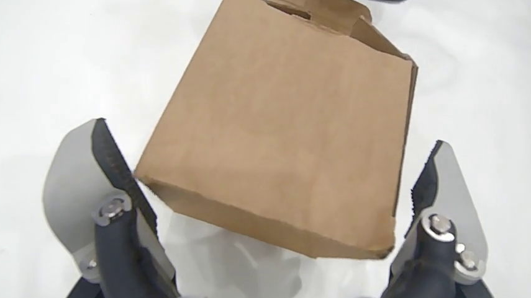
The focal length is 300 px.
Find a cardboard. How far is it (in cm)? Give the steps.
Location: (277, 138)
Opposite edges: (183, 76), (403, 150)
Size in the image = sqrt((403 - 183)^2 + (150 - 76)^2) = 232 px
Physical size ≈ 7.7 cm
Distance = focal length * physical size / size in the image = 300 * 7.7 / 232 = 10.0 cm
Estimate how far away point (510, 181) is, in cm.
20.5
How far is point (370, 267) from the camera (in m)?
0.162
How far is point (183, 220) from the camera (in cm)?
15.3
